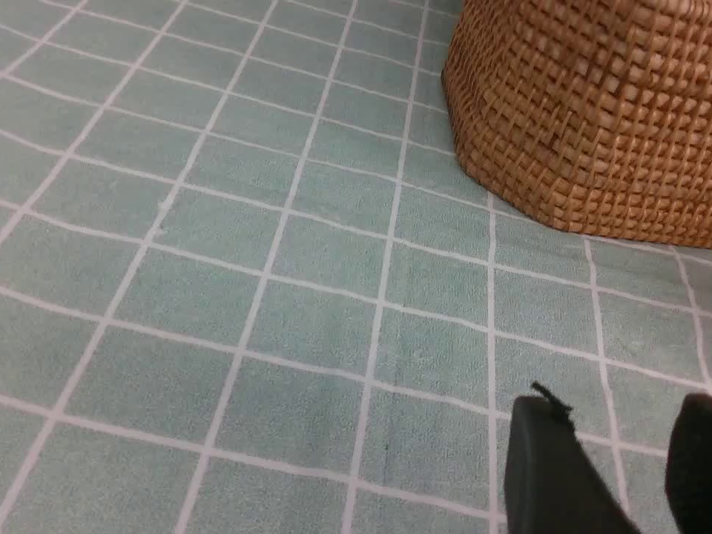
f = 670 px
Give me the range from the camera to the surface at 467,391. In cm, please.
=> 24.8 centimeters
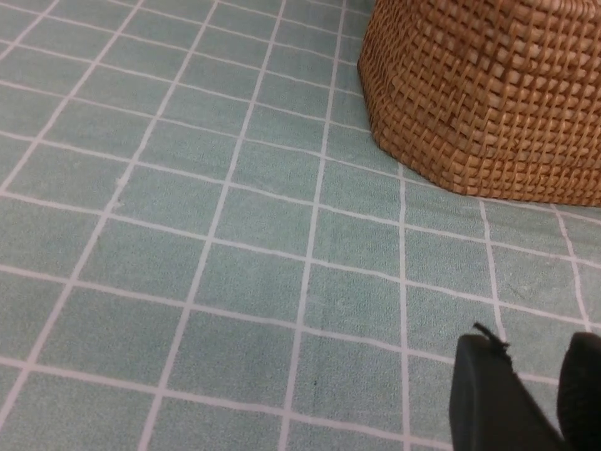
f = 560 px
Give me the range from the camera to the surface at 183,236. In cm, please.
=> 26.4 centimeters
